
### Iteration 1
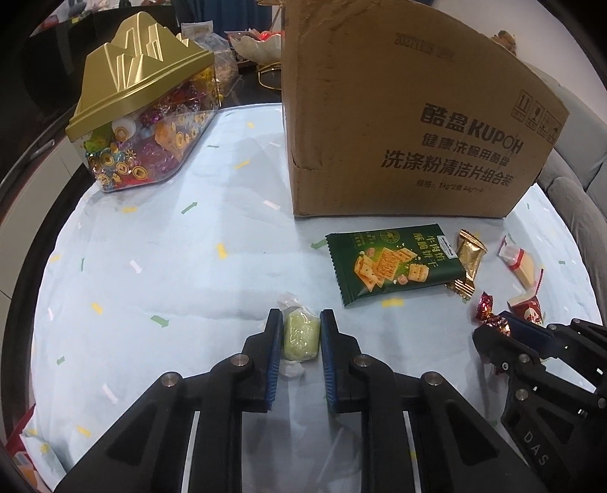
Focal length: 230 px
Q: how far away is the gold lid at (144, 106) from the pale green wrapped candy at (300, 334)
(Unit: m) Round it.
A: Going straight from the pale green wrapped candy at (300, 334) to the gold lid at (144, 106) covers 0.21 metres.
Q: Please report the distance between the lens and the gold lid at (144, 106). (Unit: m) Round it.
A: In camera coordinates, the gold lid at (144, 106) has a depth of 0.13 metres.
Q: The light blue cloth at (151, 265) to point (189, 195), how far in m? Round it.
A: distance from the light blue cloth at (151, 265) to point (189, 195) is roughly 0.07 metres

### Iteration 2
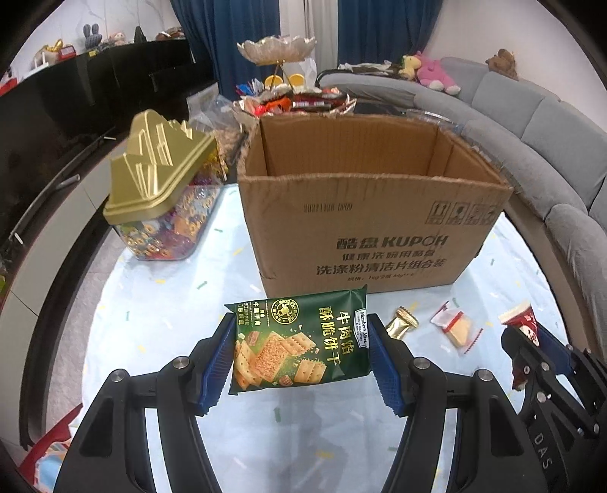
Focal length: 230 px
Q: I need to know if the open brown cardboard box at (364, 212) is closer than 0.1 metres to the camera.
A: No

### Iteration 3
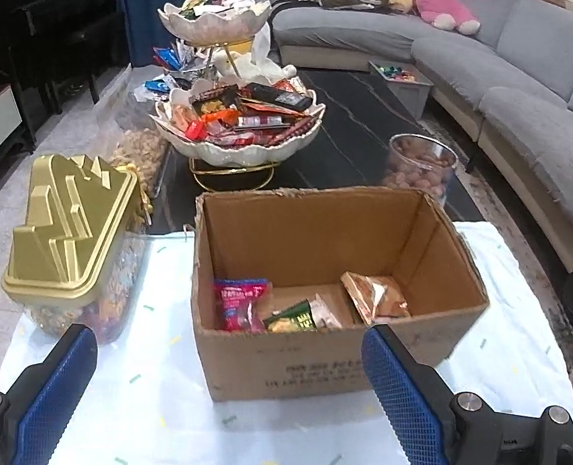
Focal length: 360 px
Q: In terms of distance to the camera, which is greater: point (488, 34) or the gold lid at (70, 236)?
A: Ranking point (488, 34) and the gold lid at (70, 236) by depth, the farther comes out as point (488, 34).
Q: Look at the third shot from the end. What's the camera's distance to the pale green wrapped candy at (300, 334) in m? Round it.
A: The scene depth at the pale green wrapped candy at (300, 334) is 0.11 metres.
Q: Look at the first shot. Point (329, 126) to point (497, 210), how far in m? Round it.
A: The distance of point (329, 126) from point (497, 210) is about 0.19 metres.
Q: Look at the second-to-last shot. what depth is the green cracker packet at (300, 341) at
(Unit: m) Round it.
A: In camera coordinates, the green cracker packet at (300, 341) has a depth of 0.11 metres.
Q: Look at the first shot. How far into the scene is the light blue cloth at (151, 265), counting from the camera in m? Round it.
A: The light blue cloth at (151, 265) has a depth from the camera of 0.14 metres.
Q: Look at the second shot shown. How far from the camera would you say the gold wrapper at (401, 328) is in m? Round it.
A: The estimated depth of the gold wrapper at (401, 328) from the camera is 0.21 metres.
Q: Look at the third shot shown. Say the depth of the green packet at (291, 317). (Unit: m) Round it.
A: The green packet at (291, 317) appears at a camera distance of 0.37 metres.
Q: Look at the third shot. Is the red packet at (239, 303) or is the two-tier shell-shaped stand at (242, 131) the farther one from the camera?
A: Of the red packet at (239, 303) and the two-tier shell-shaped stand at (242, 131), the more remote from the camera is the two-tier shell-shaped stand.
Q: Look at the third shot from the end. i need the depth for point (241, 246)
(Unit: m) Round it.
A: The distance from the camera to point (241, 246) is 0.15 metres.
